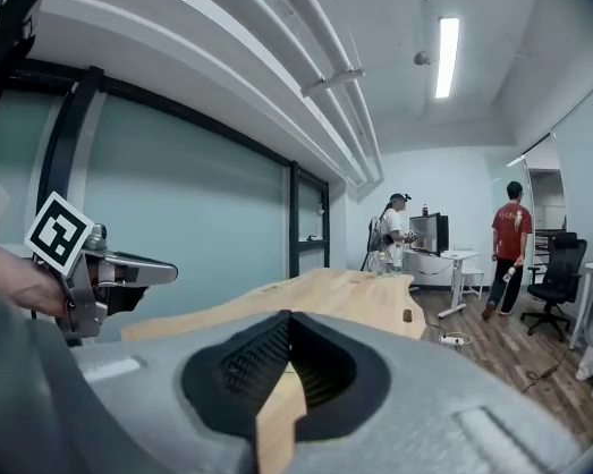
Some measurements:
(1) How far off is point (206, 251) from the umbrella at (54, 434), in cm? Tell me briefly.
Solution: I can't tell, because I don't see any umbrella.
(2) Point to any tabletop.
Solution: (341, 287)
